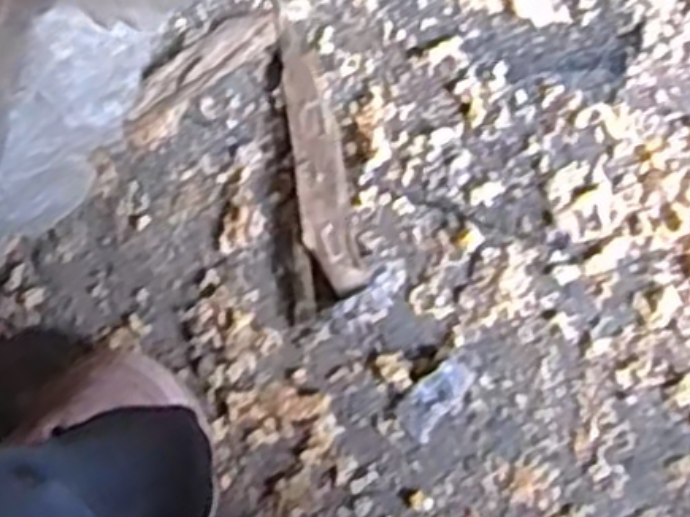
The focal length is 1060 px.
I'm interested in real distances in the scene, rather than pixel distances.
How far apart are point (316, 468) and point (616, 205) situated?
8.70 inches

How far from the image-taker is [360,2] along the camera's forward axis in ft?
1.98

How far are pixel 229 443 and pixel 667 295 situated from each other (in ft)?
0.84

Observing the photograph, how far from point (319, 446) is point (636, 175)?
0.763 ft

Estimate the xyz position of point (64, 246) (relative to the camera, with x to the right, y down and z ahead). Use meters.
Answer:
(-0.160, -0.008, 0.619)

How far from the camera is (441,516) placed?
0.58 m

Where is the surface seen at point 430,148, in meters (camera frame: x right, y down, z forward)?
(0.049, -0.063, 0.595)

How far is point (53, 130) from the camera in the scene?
1.748ft

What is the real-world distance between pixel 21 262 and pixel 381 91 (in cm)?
22.8

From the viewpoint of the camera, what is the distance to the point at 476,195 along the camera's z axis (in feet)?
1.94

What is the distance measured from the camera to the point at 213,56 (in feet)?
1.99

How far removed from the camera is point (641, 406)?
0.58 m

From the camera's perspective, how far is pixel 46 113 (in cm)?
53.1

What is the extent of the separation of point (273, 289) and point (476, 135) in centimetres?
14.4

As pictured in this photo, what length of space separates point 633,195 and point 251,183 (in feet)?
0.71

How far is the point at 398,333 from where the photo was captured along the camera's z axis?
0.59 meters

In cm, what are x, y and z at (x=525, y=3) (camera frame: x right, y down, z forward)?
(10.3, -14.5, 58.7)

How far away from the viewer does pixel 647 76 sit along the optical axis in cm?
58.6
